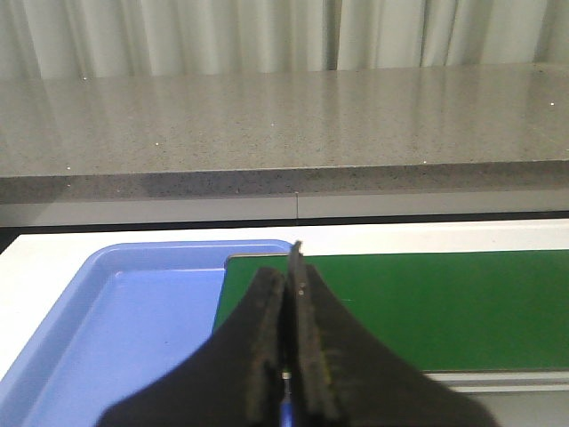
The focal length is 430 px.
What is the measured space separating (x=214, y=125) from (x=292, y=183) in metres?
0.249

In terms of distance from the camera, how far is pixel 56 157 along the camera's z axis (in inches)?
26.48

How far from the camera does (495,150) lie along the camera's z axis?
625 mm

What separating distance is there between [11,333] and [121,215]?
0.220 m

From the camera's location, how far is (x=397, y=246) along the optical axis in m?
0.589

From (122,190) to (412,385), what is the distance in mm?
612

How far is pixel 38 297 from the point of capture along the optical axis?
0.522m

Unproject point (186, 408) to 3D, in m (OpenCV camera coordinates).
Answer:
(-0.014, 0.030, 0.061)

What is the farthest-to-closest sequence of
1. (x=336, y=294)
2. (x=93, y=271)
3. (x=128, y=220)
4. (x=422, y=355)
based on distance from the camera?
1. (x=128, y=220)
2. (x=93, y=271)
3. (x=336, y=294)
4. (x=422, y=355)

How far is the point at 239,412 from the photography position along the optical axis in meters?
0.060

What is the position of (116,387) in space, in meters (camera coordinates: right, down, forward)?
(-0.153, 0.176, 0.400)

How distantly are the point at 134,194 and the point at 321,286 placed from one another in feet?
1.875

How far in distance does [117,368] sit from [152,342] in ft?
0.133

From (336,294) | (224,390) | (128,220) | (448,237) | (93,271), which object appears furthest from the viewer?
(128,220)

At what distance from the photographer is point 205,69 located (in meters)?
1.217

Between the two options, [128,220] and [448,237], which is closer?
[448,237]

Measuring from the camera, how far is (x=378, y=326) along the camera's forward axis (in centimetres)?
36.9

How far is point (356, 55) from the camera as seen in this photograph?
120.5 cm

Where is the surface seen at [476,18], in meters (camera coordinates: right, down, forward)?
(0.499, -0.459, 1.150)

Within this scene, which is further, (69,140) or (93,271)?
(69,140)

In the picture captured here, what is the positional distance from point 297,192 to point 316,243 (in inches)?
3.04

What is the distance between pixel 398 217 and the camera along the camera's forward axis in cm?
64.8

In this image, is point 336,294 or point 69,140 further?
point 69,140
